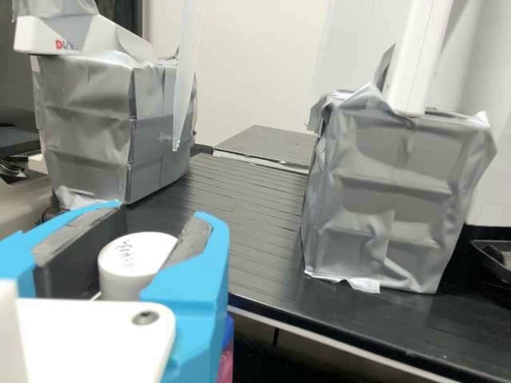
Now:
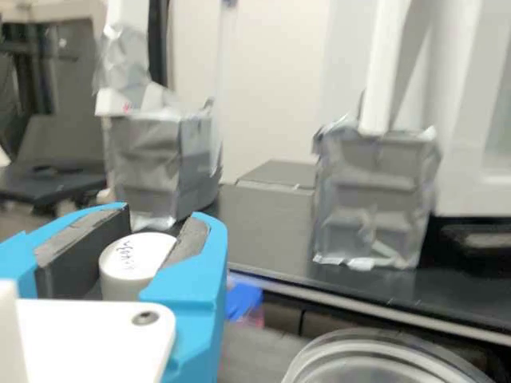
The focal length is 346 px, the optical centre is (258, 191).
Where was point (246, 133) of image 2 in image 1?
[228, 93]
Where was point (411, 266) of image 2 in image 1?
[428, 291]
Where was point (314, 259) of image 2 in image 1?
[304, 272]
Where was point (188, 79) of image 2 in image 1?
[166, 24]
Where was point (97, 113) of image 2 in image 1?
[16, 48]
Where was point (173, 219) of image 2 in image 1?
[123, 201]
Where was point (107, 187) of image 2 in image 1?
[40, 151]
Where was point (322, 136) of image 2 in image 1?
[330, 109]
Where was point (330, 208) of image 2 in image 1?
[331, 211]
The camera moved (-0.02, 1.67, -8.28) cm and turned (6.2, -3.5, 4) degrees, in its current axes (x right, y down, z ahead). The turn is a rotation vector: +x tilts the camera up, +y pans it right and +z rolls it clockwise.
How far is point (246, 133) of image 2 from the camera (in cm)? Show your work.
Same point in image 1: (228, 93)
Lens distortion: small
With the camera's turn undone = (228, 93) rotated by (-6.2, 3.5, -4) degrees = (244, 134)
Disparity in x = 244 - 246 = -2 px, too small to triangulate
Estimated depth: about 129.6 cm
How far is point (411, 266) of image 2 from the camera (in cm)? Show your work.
Same point in image 1: (428, 291)
Lens distortion: small
With the camera's turn undone = (428, 291) rotated by (-6.2, 3.5, -4) degrees = (471, 323)
Disparity in x = 471 - 411 = 60 px
Pixels from centre = 471 - 258 = 213 px
Depth = (focal length * move right - pixels from centre * move ahead) / disparity = (346 * (-0.02) - 213 * (-8.28)) / 60 = (-6.92 - (-1763.64)) / 60 = 1756.72 / 60 = 29.3 cm
